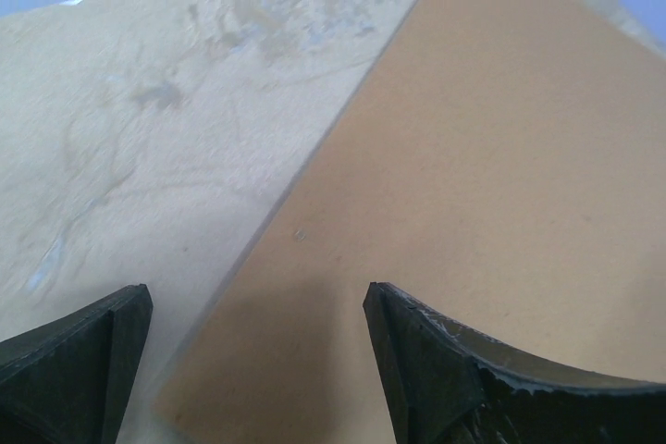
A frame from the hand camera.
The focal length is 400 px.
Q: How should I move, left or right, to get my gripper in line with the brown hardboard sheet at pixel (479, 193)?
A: right
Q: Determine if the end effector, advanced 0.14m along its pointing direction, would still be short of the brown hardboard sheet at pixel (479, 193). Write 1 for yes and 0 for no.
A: 0
